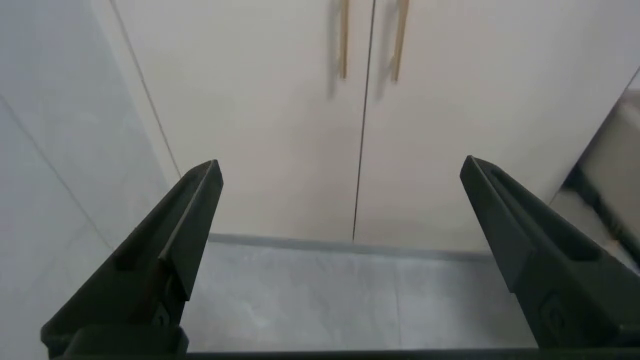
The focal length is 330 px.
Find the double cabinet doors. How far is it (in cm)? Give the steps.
Pixel: (451, 130)
Opposite edges: (161, 125), (598, 125)
Size in the image = 598 - 161 = 437 px
Actual size ≈ 78.3 cm
Depth = focal length * actual size / size in the image = 330 * 78.3 / 437 = 59.1 cm
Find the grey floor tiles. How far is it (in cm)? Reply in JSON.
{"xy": [330, 290], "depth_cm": 84.0}
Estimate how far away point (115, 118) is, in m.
0.560
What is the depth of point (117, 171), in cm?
57.6
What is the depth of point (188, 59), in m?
0.531
